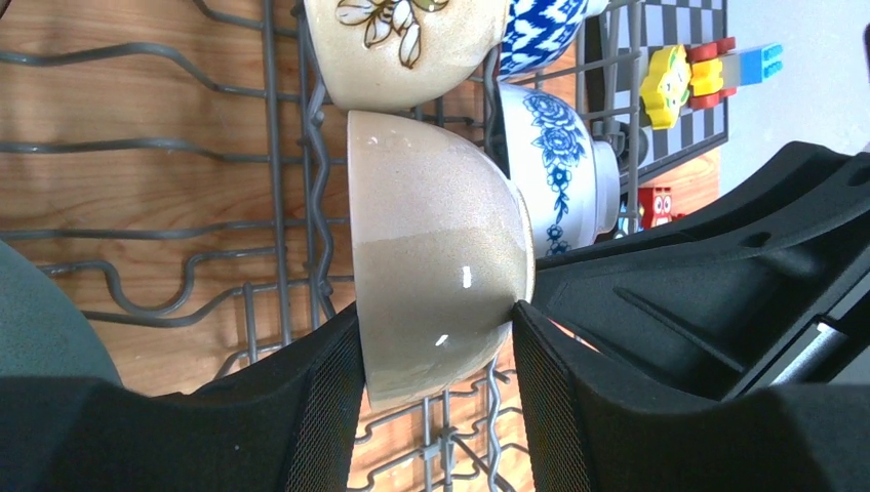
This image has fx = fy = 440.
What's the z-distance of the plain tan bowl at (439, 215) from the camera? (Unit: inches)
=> about 5.1 in
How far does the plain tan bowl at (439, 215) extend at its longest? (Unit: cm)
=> about 8.7 cm
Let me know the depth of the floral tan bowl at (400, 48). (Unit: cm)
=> about 13.9 cm
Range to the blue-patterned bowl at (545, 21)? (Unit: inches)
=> about 7.8 in
